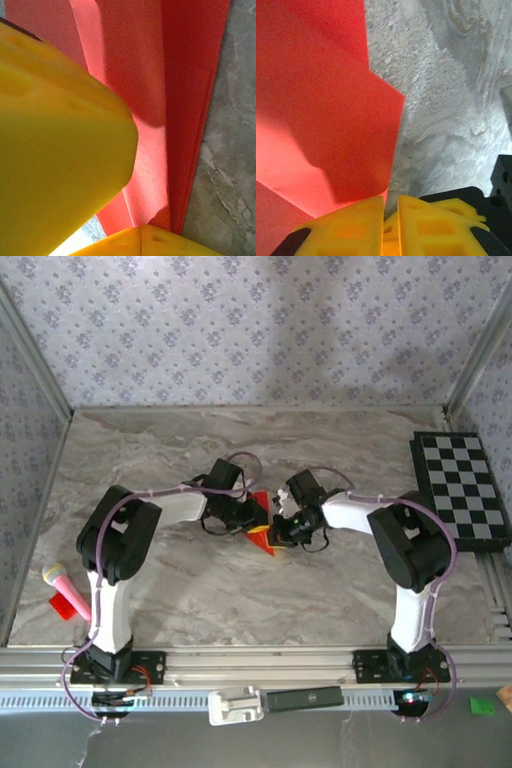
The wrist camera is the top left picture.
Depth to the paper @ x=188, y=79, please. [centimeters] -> 6.9 centimeters from the camera.
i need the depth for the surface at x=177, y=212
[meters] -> Somewhere near 0.079 meters.
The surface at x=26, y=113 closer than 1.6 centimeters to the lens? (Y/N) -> N.
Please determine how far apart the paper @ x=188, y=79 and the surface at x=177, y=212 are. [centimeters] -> My estimate is 4.0 centimeters.
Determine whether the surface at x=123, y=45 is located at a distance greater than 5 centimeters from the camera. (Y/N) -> Y.
